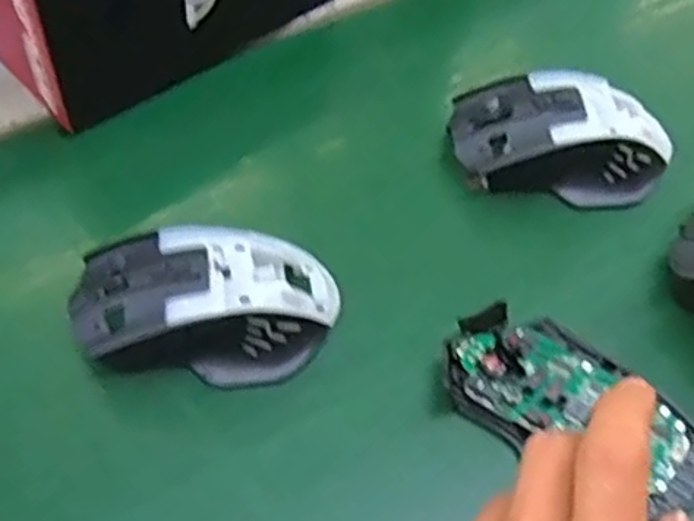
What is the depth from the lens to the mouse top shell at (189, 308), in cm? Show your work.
Edge pixels: (77, 283), (335, 325)
Real size parallel to the image plane ≈ 11.5 cm
Size in pixels = √((335 - 77)² + (325 - 283)²) = 261 px
Focal length ≈ 830 px
Depth = focal length · real size / size in pixels = 830 · 11.5 / 261 = 36.6 cm
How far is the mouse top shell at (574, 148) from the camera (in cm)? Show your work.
Edge pixels: (449, 117), (673, 158)
Real size parallel to the image plane ≈ 11.7 cm
Size in pixels = √((673 - 449)² + (158 - 117)²) = 228 px
Depth = focal length · real size / size in pixels = 830 · 11.7 / 228 = 42.6 cm
